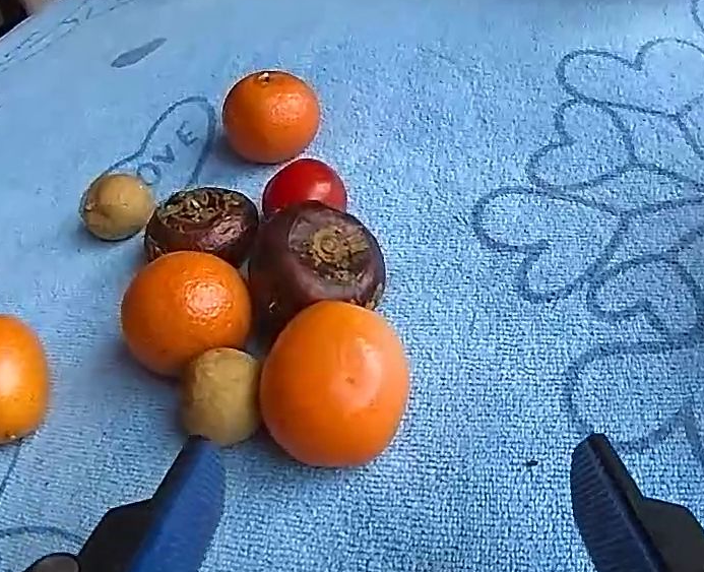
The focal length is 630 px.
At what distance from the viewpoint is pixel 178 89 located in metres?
0.305

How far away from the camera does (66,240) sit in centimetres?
24.9

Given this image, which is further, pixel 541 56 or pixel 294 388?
pixel 541 56

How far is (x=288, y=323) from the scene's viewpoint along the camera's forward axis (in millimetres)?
159

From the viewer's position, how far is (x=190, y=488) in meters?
0.102

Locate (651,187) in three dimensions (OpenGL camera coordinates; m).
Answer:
(0.104, 0.035, -0.198)

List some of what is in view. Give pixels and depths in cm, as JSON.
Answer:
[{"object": "small tomato", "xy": [304, 186], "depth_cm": 20.6}, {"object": "big orange", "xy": [333, 384], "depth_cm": 14.4}]

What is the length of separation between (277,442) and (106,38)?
13.81 inches

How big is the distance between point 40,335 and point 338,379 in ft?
0.444

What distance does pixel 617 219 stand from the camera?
193 millimetres

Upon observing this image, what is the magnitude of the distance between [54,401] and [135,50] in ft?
0.817

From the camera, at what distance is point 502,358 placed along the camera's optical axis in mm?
170

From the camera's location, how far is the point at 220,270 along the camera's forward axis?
0.177 m

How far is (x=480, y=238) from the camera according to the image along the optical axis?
0.202 m

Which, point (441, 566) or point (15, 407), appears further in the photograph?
point (15, 407)

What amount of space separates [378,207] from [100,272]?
0.111 metres

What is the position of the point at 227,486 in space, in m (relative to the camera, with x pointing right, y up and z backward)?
(-0.034, -0.054, -0.162)

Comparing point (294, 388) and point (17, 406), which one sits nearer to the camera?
point (294, 388)
